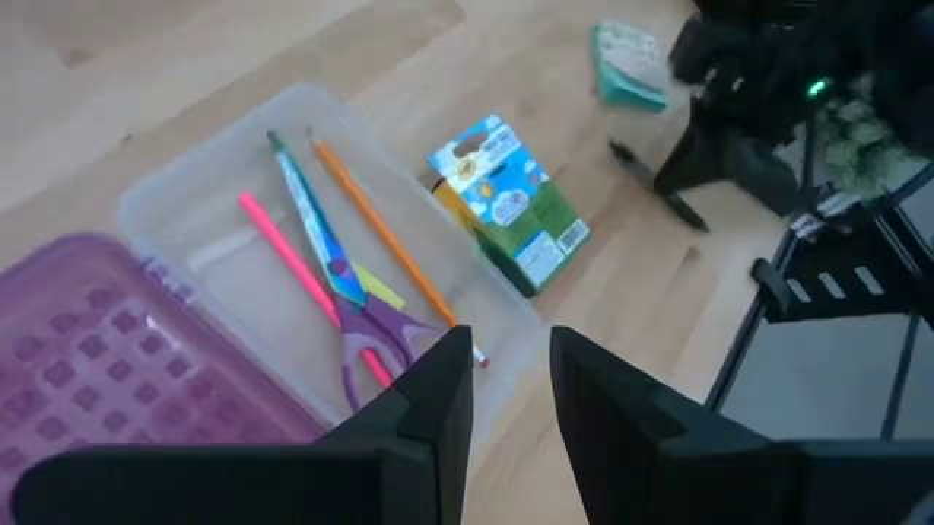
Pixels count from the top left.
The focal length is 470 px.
**Question:** Find the left/right offset of the pink pencil at (x=286, y=255) relative to the tips of the gripper. (Unit: cm)
**Answer:** 11.6 centimeters to the left

**Question:** Please report the distance between the fingertips and the purple studded case at (x=101, y=371). (Unit: cm)
**Answer:** 22.4 centimeters

**Question:** Tell me the along-axis distance from the gripper's tips to the pink pencil at (x=286, y=255). (Unit: cm)
**Answer:** 16.0 centimeters

**Question:** After going 40 centimeters forward, am I still short of the green-blue packet at (x=510, y=197)? True or false?
**Answer:** false

**Question:** How far are you from the orange pencil at (x=377, y=226)? Measure from the fingertips. (Unit: cm)
**Answer:** 20.9 centimeters

**Question:** Is the purple-blue scissors at (x=383, y=324) at a distance of less than 7 centimeters from the tips of the gripper fingers? True or false?
**Answer:** false

